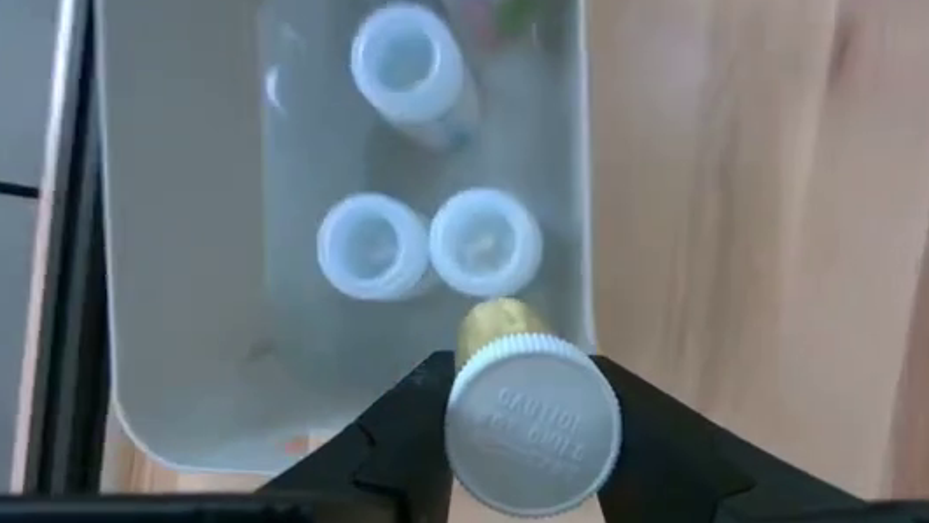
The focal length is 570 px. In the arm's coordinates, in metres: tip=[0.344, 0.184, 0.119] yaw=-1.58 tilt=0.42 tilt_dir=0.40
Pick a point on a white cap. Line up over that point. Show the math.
White cap: at (534, 466)
Going straight down, the gripper lands at: (527, 385)
Offset right in the picture: about 0.004 m
Offset up in the picture: about -0.007 m
Picture right, in the arm's axes = (cos(yaw), sin(yaw)) = (cos(-1.58), sin(-1.58)) = (-0.009, -1.000)
Picture up, in the arm's axes = (-sin(yaw), cos(yaw)) = (1.000, -0.009)
Move = offset right * picture right + offset up * picture up = 0.004 * (-0.009, -1.000) + (-0.007) * (1.000, -0.009) = (-0.007, -0.004) m
Goal = tip + move = (0.344, 0.184) + (-0.007, -0.004) = (0.337, 0.180) m
Length of the move = sqrt((-0.007)^2 + (-0.004)^2) = 0.008 m
Lined up before the move (within 0.02 m)? 0.008 < 0.02, so yes
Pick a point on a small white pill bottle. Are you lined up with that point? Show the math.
Small white pill bottle: at (530, 425)
Going straight down, the gripper lands at: (527, 385)
Offset right in the picture: about 0.003 m
Offset up in the picture: about -0.001 m
Picture right, in the arm's axes = (cos(yaw), sin(yaw)) = (cos(-1.58), sin(-1.58)) = (-0.009, -1.000)
Picture up, in the arm's axes = (-sin(yaw), cos(yaw)) = (1.000, -0.009)
Move = offset right * picture right + offset up * picture up = 0.003 * (-0.009, -1.000) + (-0.001) * (1.000, -0.009) = (-0.001, -0.003) m
Goal = tip + move = (0.344, 0.184) + (-0.001, -0.003) = (0.343, 0.181) m
Length of the move = sqrt((-0.001)^2 + (-0.003)^2) = 0.003 m
Lined up (within 0.02 m)? 0.003 < 0.02, so yes
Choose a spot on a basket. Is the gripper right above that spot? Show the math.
Basket: at (174, 230)
Going straight down, the gripper lands at: (527, 385)
Offset right in the picture: about -0.120 m
Offset up in the picture: about 0.041 m
Picture right, in the arm's axes = (cos(yaw), sin(yaw)) = (cos(-1.58), sin(-1.58)) = (-0.009, -1.000)
Picture up, in the arm's axes = (-sin(yaw), cos(yaw)) = (1.000, -0.009)
Move = offset right * picture right + offset up * picture up = -0.120 * (-0.009, -1.000) + 0.041 * (1.000, -0.009) = (0.042, 0.120) m
Goal = tip + move = (0.344, 0.184) + (0.042, 0.120) = (0.386, 0.304) m
Length of the move = sqrt(0.042^2 + 0.120^2) = 0.127 m
Lined up (within 0.02 m)? 0.127 >= 0.02, so no
